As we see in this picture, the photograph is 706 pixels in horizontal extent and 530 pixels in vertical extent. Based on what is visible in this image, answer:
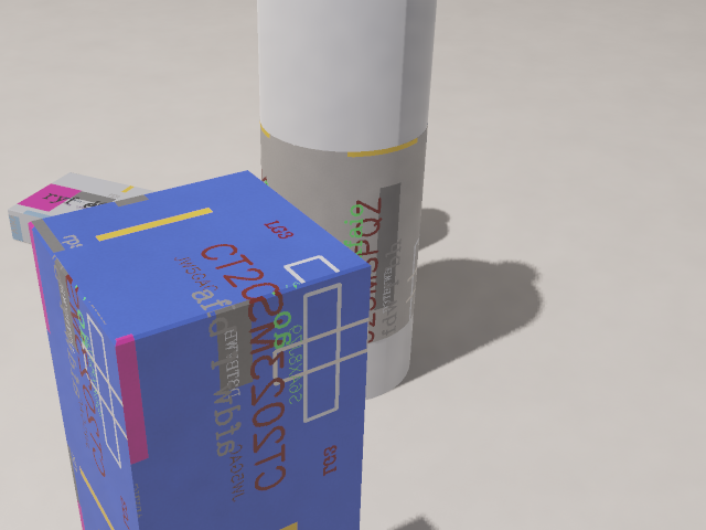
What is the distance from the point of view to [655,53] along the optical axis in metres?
1.104

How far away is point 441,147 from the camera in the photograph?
0.834m

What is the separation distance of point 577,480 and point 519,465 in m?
0.030

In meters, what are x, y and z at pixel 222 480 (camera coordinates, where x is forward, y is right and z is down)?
(0.246, -0.036, 0.060)

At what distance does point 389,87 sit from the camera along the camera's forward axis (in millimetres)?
419

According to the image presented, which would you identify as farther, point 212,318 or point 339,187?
point 339,187

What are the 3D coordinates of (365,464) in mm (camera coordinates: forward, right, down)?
(466, 7, 104)

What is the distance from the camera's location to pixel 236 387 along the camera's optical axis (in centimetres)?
23.3

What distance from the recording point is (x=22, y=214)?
2.114 ft

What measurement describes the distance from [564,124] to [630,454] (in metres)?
0.482

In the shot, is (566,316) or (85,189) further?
(85,189)

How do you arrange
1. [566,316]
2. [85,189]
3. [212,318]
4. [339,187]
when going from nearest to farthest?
[212,318] → [339,187] → [566,316] → [85,189]

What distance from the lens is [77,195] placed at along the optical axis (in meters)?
0.669

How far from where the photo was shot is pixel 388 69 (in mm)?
414

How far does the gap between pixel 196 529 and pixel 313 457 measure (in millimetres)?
39

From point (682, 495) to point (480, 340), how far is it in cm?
15.7

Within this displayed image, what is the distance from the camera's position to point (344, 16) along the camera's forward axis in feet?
1.301

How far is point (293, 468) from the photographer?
26.0 centimetres

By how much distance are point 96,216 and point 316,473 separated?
3.94 inches

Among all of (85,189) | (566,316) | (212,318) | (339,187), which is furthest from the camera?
(85,189)

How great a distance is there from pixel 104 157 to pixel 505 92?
17.18 inches

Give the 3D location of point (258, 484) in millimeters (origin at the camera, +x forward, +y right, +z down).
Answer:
(255, -27, 63)
